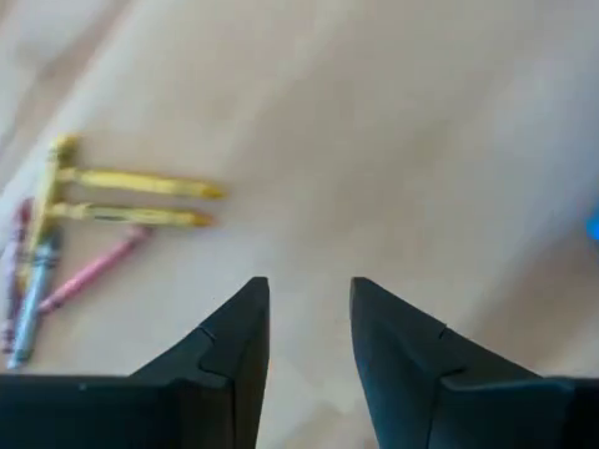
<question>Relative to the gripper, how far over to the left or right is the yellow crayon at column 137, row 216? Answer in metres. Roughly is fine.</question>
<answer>0.08 m left.</answer>
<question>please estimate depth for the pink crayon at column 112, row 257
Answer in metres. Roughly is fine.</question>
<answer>0.22 m.</answer>
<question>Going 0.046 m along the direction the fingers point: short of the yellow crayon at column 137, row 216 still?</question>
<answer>Yes.</answer>
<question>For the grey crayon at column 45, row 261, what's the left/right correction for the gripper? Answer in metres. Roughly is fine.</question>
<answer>0.14 m left.</answer>
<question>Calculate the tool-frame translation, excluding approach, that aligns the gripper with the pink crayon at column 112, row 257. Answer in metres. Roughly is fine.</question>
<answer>0.10 m left, 0.04 m down.</answer>
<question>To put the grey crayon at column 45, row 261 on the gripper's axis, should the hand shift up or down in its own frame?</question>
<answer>Down.</answer>
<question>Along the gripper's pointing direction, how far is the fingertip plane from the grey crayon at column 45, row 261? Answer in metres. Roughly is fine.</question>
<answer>0.11 m.</answer>
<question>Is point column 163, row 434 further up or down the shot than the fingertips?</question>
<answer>Down.</answer>
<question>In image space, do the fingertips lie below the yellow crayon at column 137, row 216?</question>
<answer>Yes.</answer>
